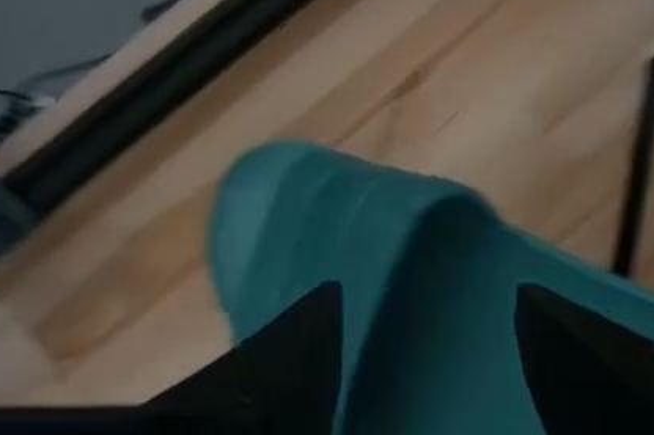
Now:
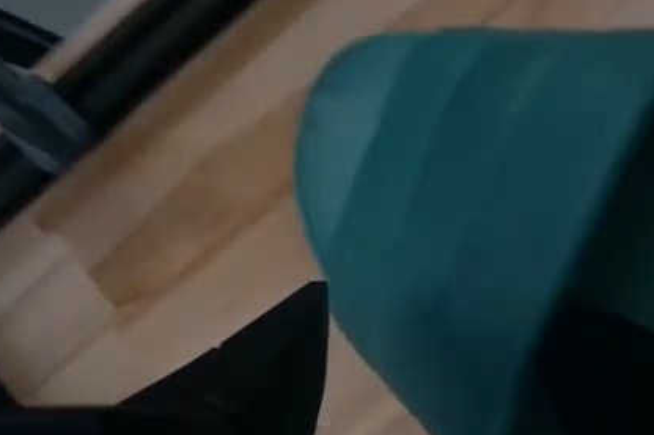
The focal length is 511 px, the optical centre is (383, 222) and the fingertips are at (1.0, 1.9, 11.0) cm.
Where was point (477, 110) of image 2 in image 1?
[330, 222]
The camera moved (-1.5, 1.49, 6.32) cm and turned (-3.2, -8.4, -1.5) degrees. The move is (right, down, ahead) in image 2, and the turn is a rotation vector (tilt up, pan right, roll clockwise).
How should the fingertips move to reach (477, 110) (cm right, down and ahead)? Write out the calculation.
Match in image 1: (330, 222)
Lens distortion: small
With the camera's turn undone = (330, 222) rotated by (3.2, 8.4, 1.5) degrees = (405, 193)
Disparity in y = 193 − 110 = 83 px
Pixels from centre = 193 − 222 = -29 px
Depth = (focal length × move down − pixels from centre × move ahead) / disparity = (511 × 1.49 − (-29) × 6.32) / 83 = (761.39 − (-183.28)) / 83 = 944.67 / 83 = 11.4 cm
Right of the camera = (x − centre x) × depth / focal length = (477 − 383) × 11.4 / 511 = 2.1 cm
Down from the camera = (y − centre y) × depth / focal length = (110 − 222) × 11.4 / 511 = -2.5 cm
Offset = (right, down, depth) − fingertips = (2.1, -2.5, 11.4) − (1.0, 1.9, 11.0) = (1.1, -4.4, 0.4) cm
Between the fingers? no
